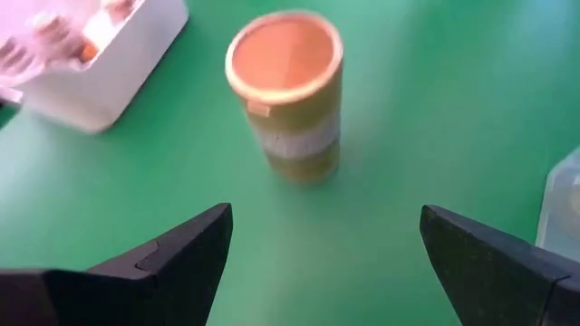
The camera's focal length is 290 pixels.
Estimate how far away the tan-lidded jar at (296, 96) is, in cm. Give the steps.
Actual size ≈ 5.4 cm
Edges: (238, 96), (340, 96)
Size in the image = 340 − 238 = 102 px
Distance = focal length × actual size / size in the image = 290 × 5.4 / 102 = 15.4 cm
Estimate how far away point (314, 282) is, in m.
0.202
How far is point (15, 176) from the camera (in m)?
0.276
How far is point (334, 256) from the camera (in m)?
0.208
